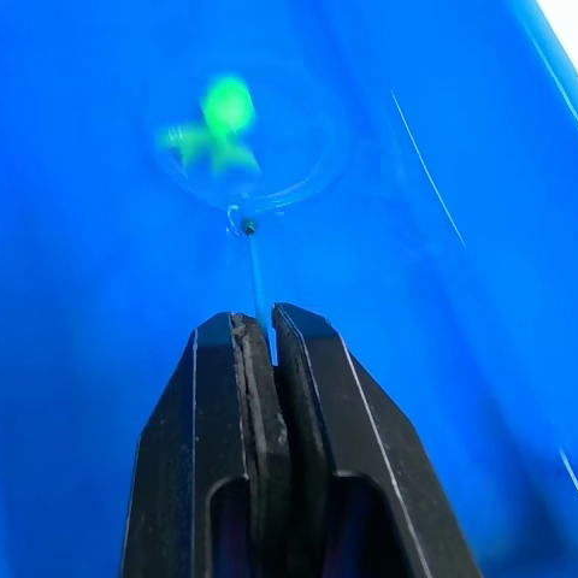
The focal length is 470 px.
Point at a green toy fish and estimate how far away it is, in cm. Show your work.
Pixel: (228, 102)
Opposite edges: (169, 128), (252, 123)
Apparent size = sqrt((252 - 169)^2 + (128 - 123)^2) = 83 px
True size ≈ 2.9 cm
Depth = focal length * true size / apparent size = 470 * 2.9 / 83 = 16.4 cm
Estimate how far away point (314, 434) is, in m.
0.060
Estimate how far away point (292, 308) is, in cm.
8.5
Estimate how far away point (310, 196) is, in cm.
16.1
